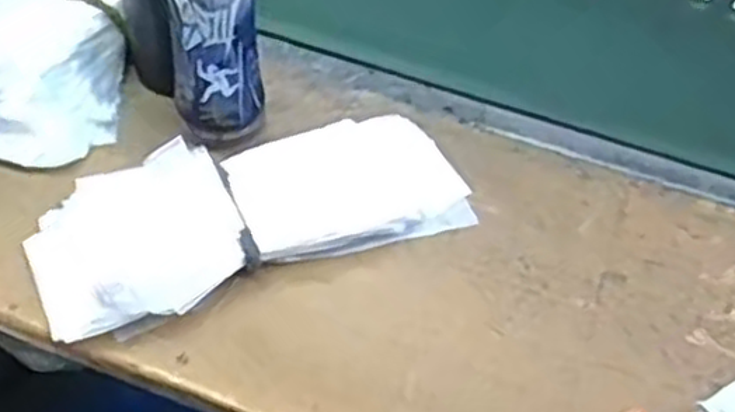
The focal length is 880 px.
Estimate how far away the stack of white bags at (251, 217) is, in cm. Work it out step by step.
Edges: (31, 274), (441, 151)
Real size ~ 30.6 cm
Size in pixels = sqrt((441 - 31)**2 + (274 - 151)**2) = 428 px
Depth = focal length * real size / size in pixels = 880 * 30.6 / 428 = 62.9 cm
